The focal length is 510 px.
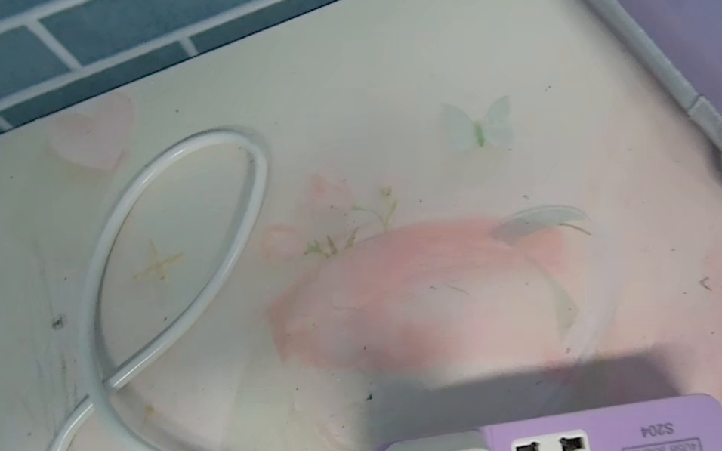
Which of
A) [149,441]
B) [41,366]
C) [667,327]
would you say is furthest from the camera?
[41,366]

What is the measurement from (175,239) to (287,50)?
0.414ft

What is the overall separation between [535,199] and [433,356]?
9.8 centimetres

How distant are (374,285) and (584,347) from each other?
0.113 metres

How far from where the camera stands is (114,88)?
0.355 m

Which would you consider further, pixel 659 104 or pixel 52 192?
pixel 52 192

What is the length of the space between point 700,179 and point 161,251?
29.9 centimetres

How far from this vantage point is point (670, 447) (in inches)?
7.39

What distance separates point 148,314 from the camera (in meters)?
0.293

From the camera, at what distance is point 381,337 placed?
0.261 meters

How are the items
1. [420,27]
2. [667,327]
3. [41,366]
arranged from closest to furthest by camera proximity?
[667,327] → [41,366] → [420,27]

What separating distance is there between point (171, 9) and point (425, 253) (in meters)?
0.193

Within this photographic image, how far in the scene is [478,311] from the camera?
255 mm

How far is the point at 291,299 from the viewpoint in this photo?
27.9 cm

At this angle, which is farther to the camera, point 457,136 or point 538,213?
point 457,136

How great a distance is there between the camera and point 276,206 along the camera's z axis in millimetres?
302

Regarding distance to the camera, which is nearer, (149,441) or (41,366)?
(149,441)

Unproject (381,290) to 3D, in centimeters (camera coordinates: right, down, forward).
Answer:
(1.2, 3.4, 27.1)

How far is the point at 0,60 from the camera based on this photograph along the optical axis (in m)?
0.326

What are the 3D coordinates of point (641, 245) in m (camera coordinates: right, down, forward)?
(0.149, 0.010, 0.249)

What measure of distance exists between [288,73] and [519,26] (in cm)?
14.2

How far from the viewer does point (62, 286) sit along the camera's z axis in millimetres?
310

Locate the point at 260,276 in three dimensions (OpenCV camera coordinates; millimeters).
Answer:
(-52, 29, 288)
